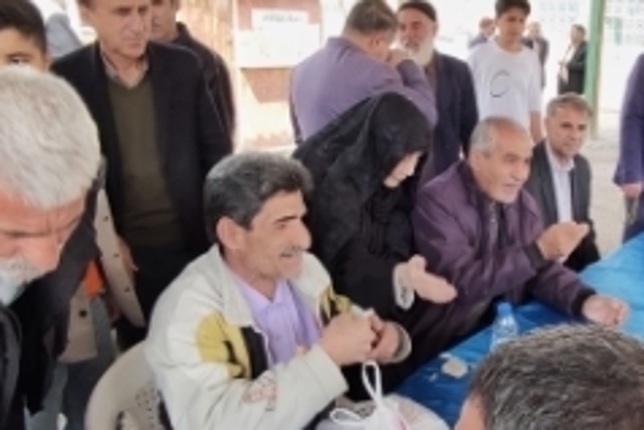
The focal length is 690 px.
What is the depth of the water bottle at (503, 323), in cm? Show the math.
Edges: (501, 301), (497, 347)
Physical size ≈ 15.1 cm
Apparent size = sqrt((501 - 497)^2 + (347 - 301)^2) = 46 px
Distance = focal length * physical size / apparent size = 690 * 15.1 / 46 = 226.5 cm
